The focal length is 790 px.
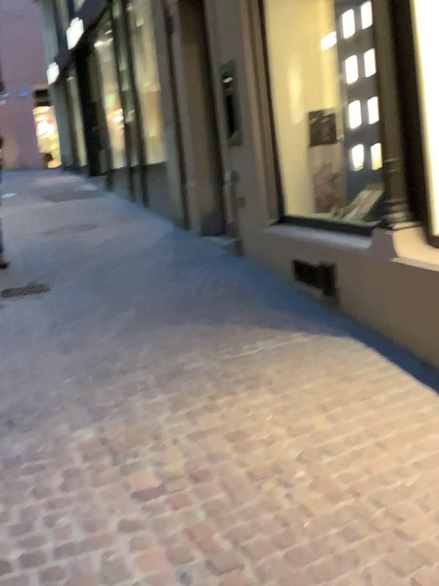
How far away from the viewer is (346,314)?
14.9 ft

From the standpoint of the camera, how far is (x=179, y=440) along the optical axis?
3182 millimetres

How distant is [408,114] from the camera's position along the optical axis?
146 inches

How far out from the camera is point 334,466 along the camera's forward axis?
9.33 ft

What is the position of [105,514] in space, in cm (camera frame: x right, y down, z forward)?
(-38, 74, 265)

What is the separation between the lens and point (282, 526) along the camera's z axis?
98.7 inches

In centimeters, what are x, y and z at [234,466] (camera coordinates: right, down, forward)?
(6, 64, 293)

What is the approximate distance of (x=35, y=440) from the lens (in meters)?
3.29

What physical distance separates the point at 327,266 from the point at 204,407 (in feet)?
5.33

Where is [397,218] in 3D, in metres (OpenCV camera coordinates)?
(0.89, -0.37, 3.96)

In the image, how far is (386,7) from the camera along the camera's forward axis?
368cm

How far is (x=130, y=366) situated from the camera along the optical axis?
161 inches

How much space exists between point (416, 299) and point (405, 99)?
943 mm

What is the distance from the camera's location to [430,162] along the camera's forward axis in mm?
3782
